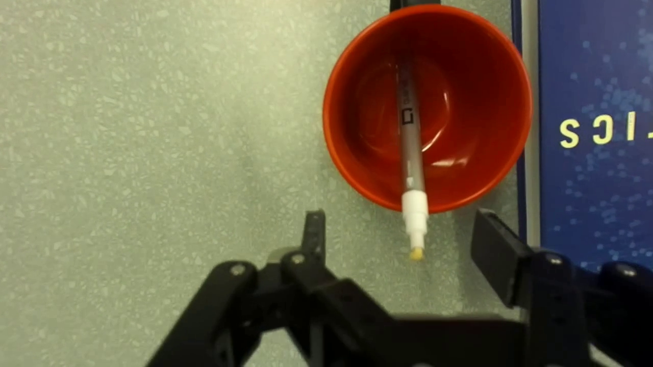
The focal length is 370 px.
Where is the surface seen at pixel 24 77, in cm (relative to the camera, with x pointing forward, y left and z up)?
(25.2, 20.5, 7.2)

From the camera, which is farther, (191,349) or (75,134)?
(75,134)

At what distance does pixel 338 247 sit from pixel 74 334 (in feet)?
0.730

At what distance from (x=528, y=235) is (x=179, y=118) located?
0.240 metres

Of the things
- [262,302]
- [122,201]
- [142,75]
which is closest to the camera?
[262,302]

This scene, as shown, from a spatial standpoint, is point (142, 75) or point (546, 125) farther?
point (142, 75)

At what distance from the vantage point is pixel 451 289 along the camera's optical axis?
270 mm

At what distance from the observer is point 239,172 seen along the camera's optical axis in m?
0.259

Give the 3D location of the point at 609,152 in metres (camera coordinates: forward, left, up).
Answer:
(0.207, -0.155, 0.018)

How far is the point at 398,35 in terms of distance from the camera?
0.573 feet

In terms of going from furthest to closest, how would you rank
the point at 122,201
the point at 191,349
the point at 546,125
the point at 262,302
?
the point at 122,201 > the point at 546,125 > the point at 262,302 > the point at 191,349

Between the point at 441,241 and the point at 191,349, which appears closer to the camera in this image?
the point at 191,349

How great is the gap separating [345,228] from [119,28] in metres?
0.199

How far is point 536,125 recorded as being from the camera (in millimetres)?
210

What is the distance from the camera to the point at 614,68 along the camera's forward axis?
0.197 meters

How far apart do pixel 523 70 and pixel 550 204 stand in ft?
0.322

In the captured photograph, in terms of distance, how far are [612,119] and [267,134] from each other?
7.91 inches

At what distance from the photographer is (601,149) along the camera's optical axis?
8.13 inches

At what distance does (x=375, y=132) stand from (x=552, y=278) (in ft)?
0.476

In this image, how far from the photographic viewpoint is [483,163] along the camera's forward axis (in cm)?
17.6

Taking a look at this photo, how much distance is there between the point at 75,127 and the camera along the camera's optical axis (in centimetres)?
25.8

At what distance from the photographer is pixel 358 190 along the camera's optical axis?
0.544 feet

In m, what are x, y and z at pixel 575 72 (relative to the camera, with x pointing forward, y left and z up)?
(0.198, -0.131, 0.060)
